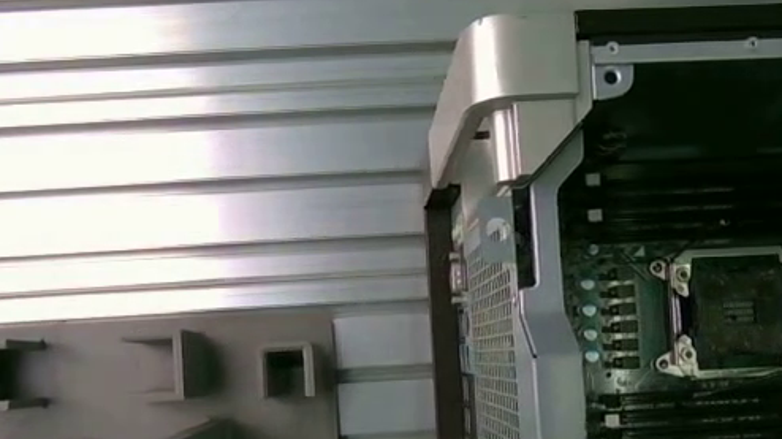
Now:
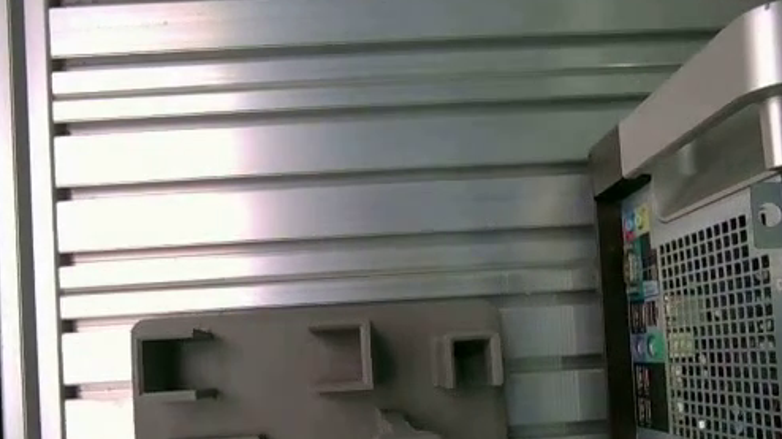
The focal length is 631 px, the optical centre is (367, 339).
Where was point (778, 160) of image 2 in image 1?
[502, 175]
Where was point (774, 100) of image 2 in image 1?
[499, 114]
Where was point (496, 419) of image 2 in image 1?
[328, 429]
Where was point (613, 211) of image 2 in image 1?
[444, 220]
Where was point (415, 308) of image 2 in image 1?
[248, 318]
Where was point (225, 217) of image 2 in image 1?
[63, 228]
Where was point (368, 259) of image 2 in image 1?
[203, 269]
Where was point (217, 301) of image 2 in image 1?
[54, 311]
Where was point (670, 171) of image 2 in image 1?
[471, 182]
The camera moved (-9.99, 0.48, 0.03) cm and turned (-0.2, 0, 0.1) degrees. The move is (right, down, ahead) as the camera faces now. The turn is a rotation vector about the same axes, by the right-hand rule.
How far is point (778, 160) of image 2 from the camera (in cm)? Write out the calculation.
Same point in image 1: (502, 175)
Lens distortion: small
Without the rotation = (502, 175) rotated by (0.2, 0, -0.1) degrees = (502, 172)
Disparity in x = 502 - 778 = -276 px
Pixels from centre = 502 - 367 = 135 px
Depth = (focal length × move right - pixels from centre × move ahead) / disparity = (631 × (-9.99) - 135 × 0.03) / (-276) = (-6303.69 - 4.05) / (-276) = -6307.74 / (-276) = 22.9 cm
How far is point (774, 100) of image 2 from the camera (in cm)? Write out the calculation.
Same point in image 1: (499, 114)
Lens distortion: small
Without the rotation = (499, 114) rotated by (0.2, 0, -0.1) degrees = (499, 111)
Disparity in x = 499 - 774 = -275 px
Pixels from centre = 499 - 367 = 132 px
Depth = (focal length × move right - pixels from centre × move ahead) / disparity = (631 × (-9.99) - 132 × 0.03) / (-275) = (-6303.69 - 3.96) / (-275) = -6307.65 / (-275) = 22.9 cm
